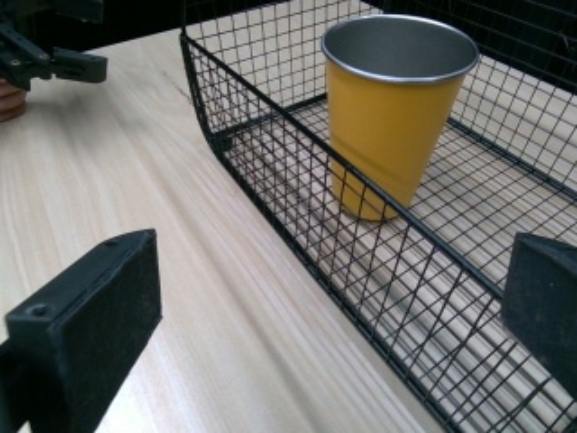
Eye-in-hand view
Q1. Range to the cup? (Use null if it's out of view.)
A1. Depth: 203 mm.

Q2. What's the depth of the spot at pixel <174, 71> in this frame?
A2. That's 457 mm.

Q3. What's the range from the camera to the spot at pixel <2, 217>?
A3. It's roughly 300 mm from the lens.

